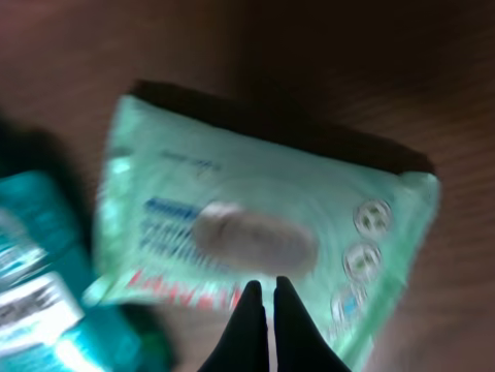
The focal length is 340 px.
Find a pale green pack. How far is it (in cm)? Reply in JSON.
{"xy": [185, 165], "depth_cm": 11.8}
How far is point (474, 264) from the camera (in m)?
0.15
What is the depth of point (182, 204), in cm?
11.7
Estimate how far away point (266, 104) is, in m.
0.13
